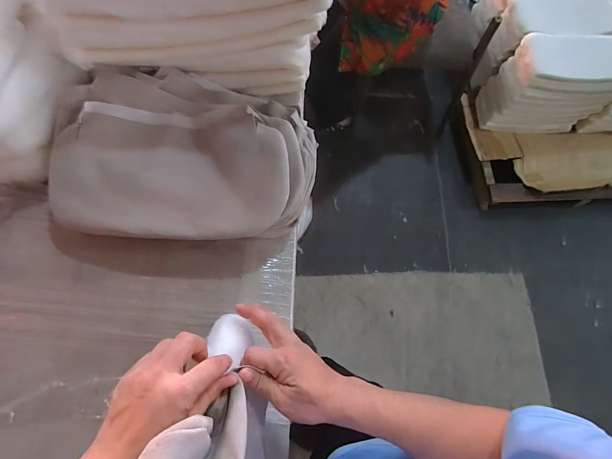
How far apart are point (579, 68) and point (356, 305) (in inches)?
48.32

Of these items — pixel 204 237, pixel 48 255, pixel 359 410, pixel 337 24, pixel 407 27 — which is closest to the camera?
pixel 359 410

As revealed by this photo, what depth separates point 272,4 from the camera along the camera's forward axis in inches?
21.27

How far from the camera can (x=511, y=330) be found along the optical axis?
1267 mm

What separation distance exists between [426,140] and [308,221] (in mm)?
736

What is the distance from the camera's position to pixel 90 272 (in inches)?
25.21

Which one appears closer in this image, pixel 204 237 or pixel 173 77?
pixel 204 237

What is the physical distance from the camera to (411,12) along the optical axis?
102.8 cm

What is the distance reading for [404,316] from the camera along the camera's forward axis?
133.2cm

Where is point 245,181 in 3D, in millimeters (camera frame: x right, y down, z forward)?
(-113, -91, 605)

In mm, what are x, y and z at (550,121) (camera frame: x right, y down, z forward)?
(1087, -478, 1358)

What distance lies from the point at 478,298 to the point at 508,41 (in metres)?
1.051

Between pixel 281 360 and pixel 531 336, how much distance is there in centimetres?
132.5

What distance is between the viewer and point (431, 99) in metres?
1.547

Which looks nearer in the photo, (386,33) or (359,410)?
(359,410)

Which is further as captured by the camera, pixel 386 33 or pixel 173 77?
pixel 386 33

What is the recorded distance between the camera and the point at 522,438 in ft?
0.888

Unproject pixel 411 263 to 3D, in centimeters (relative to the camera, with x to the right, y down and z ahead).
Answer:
(47.4, 15.2, 138.8)

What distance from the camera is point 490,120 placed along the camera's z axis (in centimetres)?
134.5

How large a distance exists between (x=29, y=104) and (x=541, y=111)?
1675 millimetres

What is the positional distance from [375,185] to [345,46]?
0.610 m

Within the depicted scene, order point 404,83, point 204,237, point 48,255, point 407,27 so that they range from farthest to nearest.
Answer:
point 404,83 → point 407,27 → point 48,255 → point 204,237

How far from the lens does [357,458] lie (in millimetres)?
417
